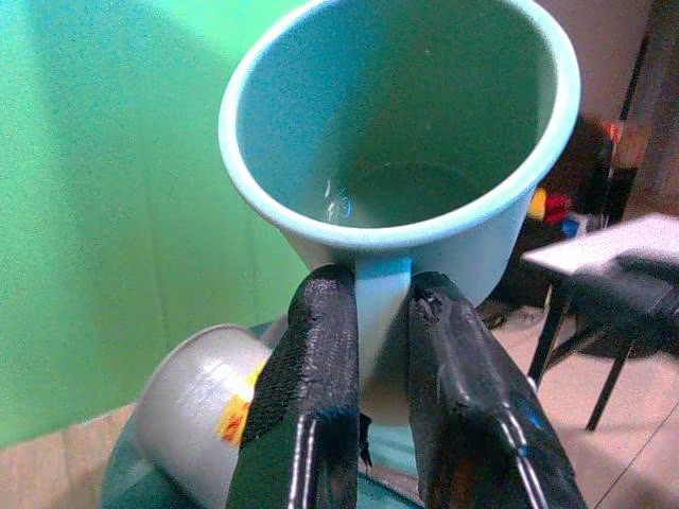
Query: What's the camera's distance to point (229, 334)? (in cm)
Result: Maybe 25.6 centimetres.
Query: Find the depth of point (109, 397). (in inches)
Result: It's roughly 13.5 inches from the lens.
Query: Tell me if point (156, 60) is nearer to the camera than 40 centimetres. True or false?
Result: True.
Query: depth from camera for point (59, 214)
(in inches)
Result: About 11.4 inches from the camera.
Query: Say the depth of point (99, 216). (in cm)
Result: Roughly 30.5 centimetres from the viewpoint.
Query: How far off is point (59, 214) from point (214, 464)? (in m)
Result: Somewhere around 0.206 metres.
